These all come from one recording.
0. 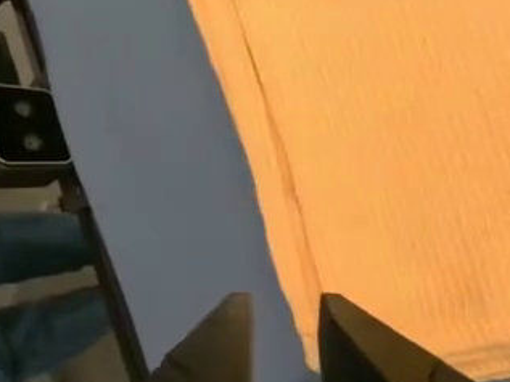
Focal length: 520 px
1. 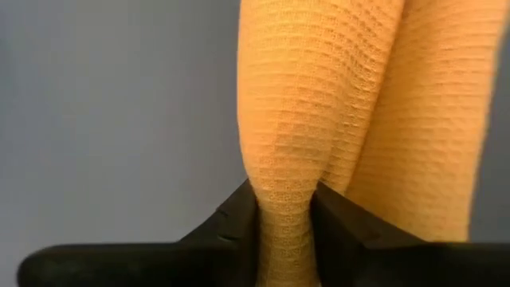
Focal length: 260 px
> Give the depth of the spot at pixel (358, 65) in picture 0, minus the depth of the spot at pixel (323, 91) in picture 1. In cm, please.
11.2 cm
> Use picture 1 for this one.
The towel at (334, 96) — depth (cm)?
8.7 cm
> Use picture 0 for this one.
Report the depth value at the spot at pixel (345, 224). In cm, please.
20.1 cm
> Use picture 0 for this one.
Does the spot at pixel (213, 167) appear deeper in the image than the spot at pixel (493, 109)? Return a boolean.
true
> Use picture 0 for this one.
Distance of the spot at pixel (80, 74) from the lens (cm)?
27.0 cm
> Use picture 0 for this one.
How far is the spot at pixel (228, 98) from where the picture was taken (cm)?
22.6 cm
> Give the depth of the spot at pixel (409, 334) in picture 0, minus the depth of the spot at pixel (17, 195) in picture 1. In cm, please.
-4.4 cm
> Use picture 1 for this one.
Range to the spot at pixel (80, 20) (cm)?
17.6 cm
